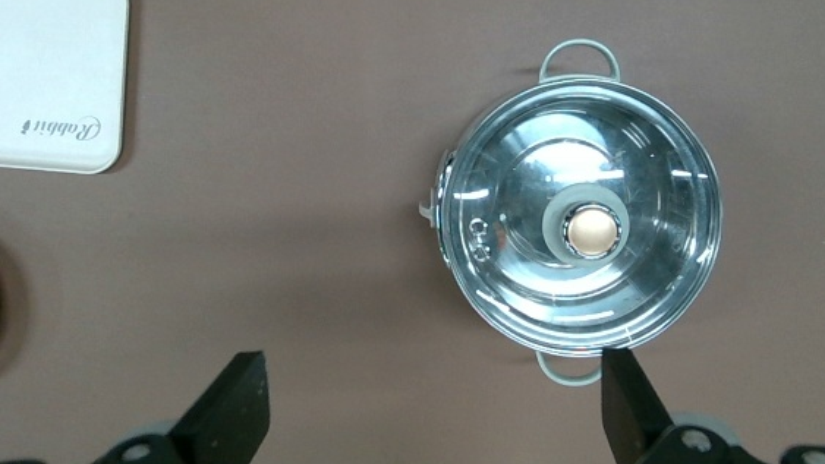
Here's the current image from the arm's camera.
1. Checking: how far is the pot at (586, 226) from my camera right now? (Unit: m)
Approximately 0.435 metres.
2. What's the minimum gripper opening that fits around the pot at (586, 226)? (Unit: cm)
Approximately 24.2 centimetres.
